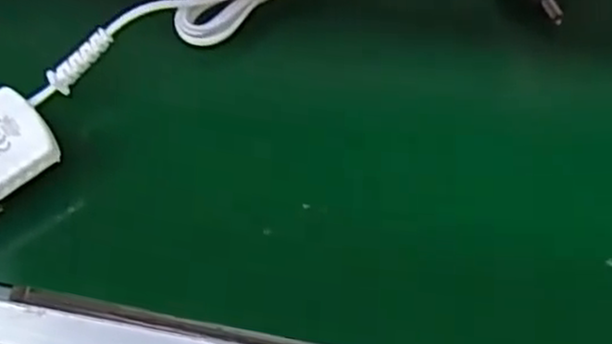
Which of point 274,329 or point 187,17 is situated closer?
point 187,17

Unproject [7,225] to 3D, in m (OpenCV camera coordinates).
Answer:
(-0.117, 0.021, 0.290)

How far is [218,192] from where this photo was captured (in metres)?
0.36

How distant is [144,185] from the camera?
0.33 meters

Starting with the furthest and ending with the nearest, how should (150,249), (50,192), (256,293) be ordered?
(256,293)
(150,249)
(50,192)

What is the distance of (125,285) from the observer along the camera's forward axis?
32.5 cm

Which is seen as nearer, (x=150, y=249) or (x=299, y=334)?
(x=150, y=249)

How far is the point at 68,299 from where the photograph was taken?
269mm

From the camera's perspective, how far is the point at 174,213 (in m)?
0.34

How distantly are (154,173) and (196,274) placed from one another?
5.2cm

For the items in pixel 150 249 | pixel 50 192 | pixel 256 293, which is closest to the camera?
pixel 50 192

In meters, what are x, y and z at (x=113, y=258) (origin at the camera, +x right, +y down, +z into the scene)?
(-0.083, 0.037, 0.319)

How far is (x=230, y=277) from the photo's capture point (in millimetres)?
362

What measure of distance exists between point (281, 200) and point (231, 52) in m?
0.08

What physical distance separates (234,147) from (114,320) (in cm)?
13.6

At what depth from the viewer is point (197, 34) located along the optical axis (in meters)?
0.32

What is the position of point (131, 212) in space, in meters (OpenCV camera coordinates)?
(-0.077, 0.018, 0.326)

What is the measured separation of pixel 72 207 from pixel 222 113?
97 mm

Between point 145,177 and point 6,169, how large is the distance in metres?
0.07

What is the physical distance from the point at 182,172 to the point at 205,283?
54mm

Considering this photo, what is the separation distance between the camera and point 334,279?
39.6cm

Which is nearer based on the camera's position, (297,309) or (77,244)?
(77,244)

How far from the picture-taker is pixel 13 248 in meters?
0.30
